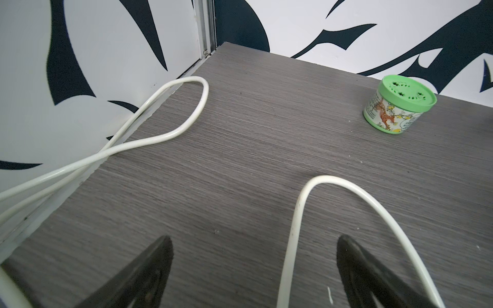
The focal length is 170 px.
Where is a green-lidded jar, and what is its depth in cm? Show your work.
Position in the image: (403, 98)
Edge pixels: (384, 131), (415, 80)
Span in the image = √((415 - 384)² + (131 - 80)²) = 60 px
Actual span ≈ 8.3 cm
Depth = focal length × actual span / span in the image = 170 × 8.3 / 60 = 23.5 cm
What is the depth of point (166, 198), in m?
0.163
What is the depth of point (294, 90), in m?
0.303
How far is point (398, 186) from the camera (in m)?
0.198
